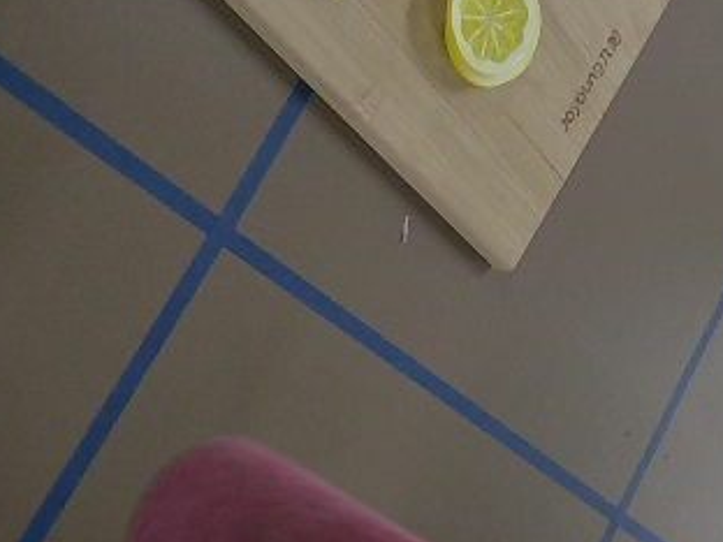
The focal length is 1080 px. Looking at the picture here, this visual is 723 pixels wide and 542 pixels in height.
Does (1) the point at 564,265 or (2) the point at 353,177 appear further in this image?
(1) the point at 564,265

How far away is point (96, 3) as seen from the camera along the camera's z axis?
45.3 centimetres

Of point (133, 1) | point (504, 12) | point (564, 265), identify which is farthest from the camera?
point (564, 265)

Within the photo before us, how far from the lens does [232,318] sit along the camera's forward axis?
1.707ft

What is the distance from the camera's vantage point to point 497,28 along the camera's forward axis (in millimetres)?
546

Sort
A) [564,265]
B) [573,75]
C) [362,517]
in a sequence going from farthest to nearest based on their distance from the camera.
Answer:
1. [564,265]
2. [573,75]
3. [362,517]

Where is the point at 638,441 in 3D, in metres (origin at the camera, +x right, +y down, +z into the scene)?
(0.195, 0.120, 0.743)

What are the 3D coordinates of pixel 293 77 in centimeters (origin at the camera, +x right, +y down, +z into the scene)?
(-3.2, -9.1, 51.8)

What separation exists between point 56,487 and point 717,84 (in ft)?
1.636

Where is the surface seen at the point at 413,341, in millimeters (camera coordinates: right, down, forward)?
(29, 39, 594)

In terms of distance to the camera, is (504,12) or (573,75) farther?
(573,75)

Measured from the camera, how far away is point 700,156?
727 millimetres

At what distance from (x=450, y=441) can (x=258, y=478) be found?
0.367m

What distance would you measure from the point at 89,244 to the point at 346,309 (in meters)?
0.144

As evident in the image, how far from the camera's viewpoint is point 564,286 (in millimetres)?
662

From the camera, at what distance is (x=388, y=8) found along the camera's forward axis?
52.4cm

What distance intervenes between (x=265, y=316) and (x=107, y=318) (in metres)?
0.081

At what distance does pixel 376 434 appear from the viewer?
23.22 inches

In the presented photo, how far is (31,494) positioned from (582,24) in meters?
0.381

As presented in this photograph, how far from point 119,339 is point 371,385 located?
150mm

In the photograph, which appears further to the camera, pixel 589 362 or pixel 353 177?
pixel 589 362

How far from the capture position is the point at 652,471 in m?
0.762

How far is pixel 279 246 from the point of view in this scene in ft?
1.734
